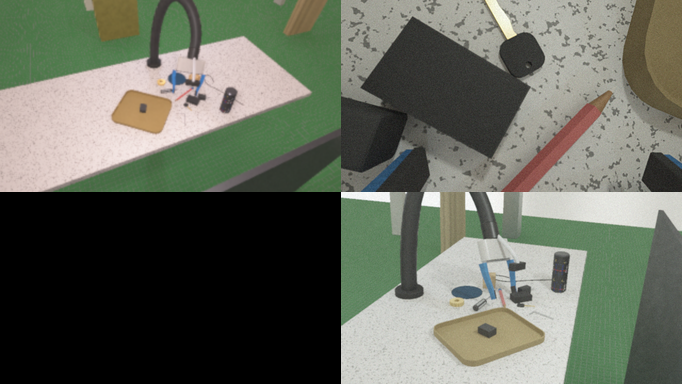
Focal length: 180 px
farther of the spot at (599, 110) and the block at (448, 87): the spot at (599, 110)
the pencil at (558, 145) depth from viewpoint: 9.3 cm
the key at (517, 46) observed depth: 10.3 cm
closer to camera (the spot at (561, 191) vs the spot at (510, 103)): the spot at (510, 103)
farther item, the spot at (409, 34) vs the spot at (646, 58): the spot at (646, 58)
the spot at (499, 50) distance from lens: 10.3 cm
